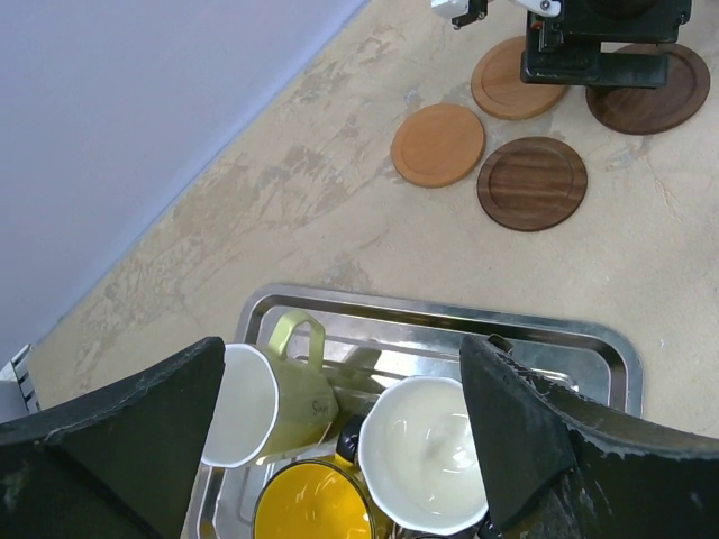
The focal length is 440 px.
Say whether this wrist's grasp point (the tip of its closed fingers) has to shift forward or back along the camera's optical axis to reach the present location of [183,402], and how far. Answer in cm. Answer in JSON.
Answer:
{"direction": "back", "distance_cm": 3.5}

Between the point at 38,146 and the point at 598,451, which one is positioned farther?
the point at 38,146

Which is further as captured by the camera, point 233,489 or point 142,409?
point 233,489

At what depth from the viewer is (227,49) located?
0.477 meters

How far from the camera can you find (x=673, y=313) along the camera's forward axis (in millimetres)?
317

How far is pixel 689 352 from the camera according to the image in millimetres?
308

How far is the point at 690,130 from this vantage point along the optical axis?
349 mm

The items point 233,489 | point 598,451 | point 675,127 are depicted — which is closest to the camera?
point 598,451

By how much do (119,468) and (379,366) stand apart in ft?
1.019

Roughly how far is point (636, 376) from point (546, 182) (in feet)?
0.556

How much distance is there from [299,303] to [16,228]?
0.324 m

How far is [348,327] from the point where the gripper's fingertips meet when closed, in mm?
259

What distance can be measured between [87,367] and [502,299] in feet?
1.560

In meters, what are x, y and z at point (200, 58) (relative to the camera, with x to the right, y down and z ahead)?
(-0.177, -0.230, 0.465)

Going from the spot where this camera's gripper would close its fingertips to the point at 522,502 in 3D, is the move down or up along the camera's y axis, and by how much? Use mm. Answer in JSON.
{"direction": "down", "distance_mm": 24}

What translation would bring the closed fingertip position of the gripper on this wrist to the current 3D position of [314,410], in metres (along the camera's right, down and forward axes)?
(-0.031, 0.079, 0.182)

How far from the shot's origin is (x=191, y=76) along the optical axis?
47.3 centimetres

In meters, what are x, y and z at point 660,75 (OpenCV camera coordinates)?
(0.207, -0.139, 0.303)

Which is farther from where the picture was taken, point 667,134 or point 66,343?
point 66,343

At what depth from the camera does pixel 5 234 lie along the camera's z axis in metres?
0.463

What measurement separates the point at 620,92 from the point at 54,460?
0.448 metres

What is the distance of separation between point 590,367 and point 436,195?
0.644 ft

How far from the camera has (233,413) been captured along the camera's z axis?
31.6 cm

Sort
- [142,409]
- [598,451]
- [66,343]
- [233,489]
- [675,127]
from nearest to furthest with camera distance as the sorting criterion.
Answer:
[598,451] < [142,409] < [675,127] < [233,489] < [66,343]

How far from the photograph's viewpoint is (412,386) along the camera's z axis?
10.51 inches

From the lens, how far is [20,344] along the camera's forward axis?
22.31 inches

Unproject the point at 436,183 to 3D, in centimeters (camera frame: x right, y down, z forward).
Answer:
(6.7, -8.4, 40.9)
